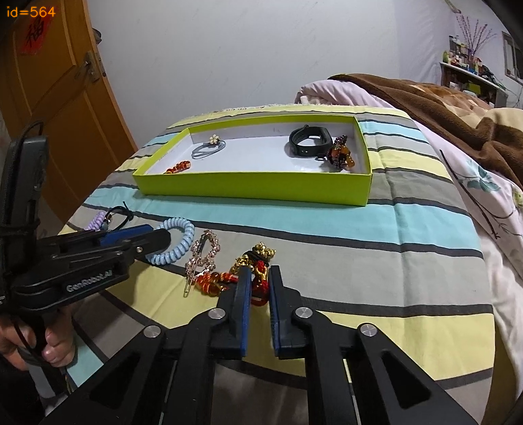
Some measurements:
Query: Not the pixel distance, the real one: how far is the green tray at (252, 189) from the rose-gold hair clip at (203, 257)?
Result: 7.7 cm.
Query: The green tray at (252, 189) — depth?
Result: 19.6 cm.
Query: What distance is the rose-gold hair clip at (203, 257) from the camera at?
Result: 16.7 cm.
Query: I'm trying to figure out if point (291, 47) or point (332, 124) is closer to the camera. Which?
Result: Point (332, 124).
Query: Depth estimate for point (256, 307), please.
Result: 12.8 cm.
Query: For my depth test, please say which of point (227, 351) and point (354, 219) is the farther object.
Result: Point (354, 219).
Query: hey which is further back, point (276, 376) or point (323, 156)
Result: Point (323, 156).
